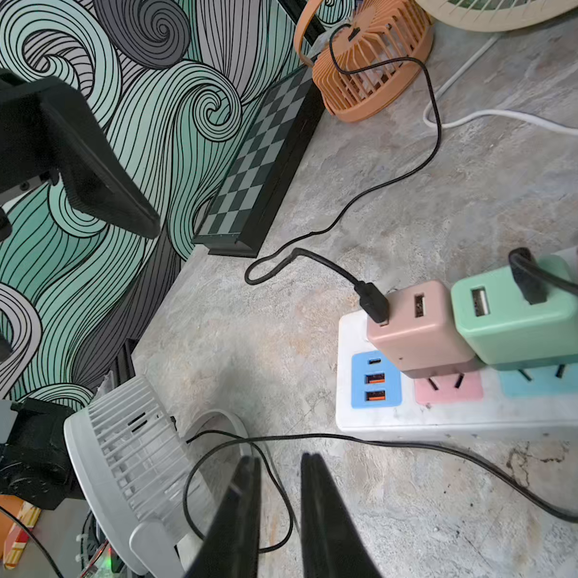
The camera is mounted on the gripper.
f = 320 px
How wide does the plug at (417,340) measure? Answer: 0.037m wide.
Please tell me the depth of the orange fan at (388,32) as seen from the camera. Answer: 0.345m.
